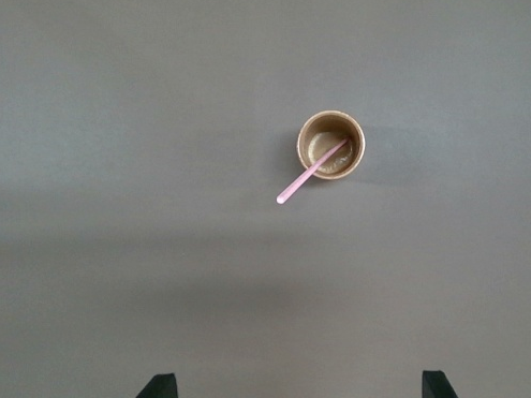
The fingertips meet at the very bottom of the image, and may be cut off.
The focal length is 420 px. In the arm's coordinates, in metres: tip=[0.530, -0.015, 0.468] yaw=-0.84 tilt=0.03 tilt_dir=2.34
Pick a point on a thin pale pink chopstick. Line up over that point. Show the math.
Thin pale pink chopstick: pixel (304, 178)
Spot straight below the gripper: (327, 231)
Error right in the picture ~ -0.024 m
Error up in the picture ~ 0.079 m
Picture right, in the arm's axes = (cos(yaw), sin(yaw)) = (cos(-0.84), sin(-0.84)) = (0.667, -0.745)
Picture up, in the arm's axes = (-sin(yaw), cos(yaw)) = (0.745, 0.667)
Move = error right * picture right + error up * picture up = -0.024 * (0.667, -0.745) + 0.079 * (0.745, 0.667) = (0.043, 0.071) m
New position = tip + move = (0.530, -0.015) + (0.043, 0.071) = (0.573, 0.056) m
Length of the move = sqrt(0.043**2 + 0.071**2) = 0.083 m
Lined up before moving (within 0.02 m)? 0.083 >= 0.02, so no
